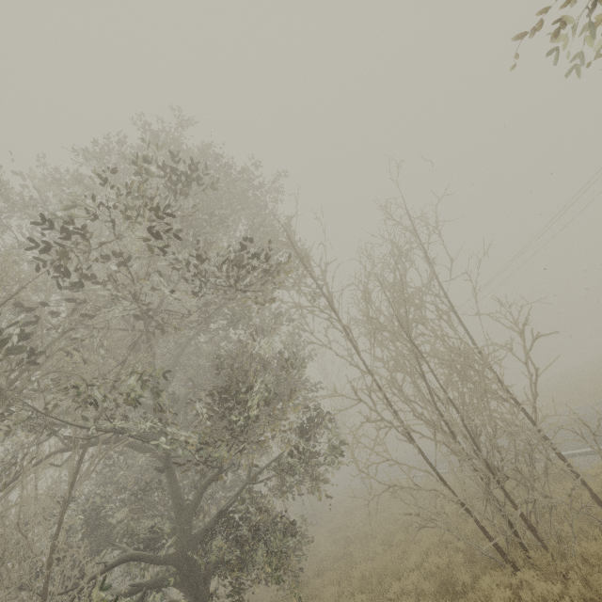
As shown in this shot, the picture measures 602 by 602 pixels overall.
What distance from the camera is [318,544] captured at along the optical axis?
1736cm

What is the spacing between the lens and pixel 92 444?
27.8 ft

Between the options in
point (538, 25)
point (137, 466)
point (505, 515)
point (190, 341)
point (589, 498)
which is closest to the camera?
point (538, 25)

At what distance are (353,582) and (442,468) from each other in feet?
42.5

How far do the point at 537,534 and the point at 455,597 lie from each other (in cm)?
251

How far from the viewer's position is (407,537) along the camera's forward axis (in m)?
10.7

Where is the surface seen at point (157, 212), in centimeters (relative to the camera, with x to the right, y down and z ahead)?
(-225, -140, 473)

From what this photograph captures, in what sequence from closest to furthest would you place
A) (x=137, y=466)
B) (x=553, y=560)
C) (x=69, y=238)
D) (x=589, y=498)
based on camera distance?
(x=69, y=238), (x=553, y=560), (x=589, y=498), (x=137, y=466)

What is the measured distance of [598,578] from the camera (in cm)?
559

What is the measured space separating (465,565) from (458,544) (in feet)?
3.23

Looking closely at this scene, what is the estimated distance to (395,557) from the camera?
10.3 m

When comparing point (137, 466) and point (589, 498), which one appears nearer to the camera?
point (589, 498)

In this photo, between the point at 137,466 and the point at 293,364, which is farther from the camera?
the point at 137,466

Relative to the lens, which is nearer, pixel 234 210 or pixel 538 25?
pixel 538 25

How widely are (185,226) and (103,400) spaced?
5.86 meters

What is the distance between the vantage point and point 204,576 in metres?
8.55

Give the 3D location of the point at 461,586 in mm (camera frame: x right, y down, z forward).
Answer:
(3990, 7102, 7488)

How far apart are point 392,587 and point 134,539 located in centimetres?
745

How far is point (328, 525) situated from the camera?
20.2m

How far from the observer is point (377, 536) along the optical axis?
43.6 ft

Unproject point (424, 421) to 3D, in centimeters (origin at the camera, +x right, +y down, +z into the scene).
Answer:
(327, 320, 797)

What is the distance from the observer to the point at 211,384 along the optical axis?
12.4 meters
